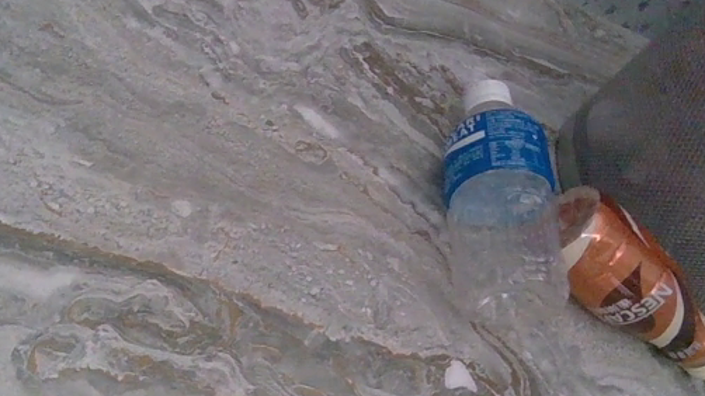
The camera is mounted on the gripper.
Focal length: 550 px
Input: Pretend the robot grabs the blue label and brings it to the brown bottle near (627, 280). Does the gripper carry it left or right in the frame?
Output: right
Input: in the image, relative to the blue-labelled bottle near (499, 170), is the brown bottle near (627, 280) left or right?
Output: right
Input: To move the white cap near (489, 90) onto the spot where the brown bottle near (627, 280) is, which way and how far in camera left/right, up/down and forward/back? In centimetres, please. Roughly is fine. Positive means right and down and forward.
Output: 7, 12, -3
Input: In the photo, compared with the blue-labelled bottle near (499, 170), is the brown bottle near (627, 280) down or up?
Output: down
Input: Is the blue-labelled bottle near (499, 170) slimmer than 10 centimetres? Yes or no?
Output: Yes.
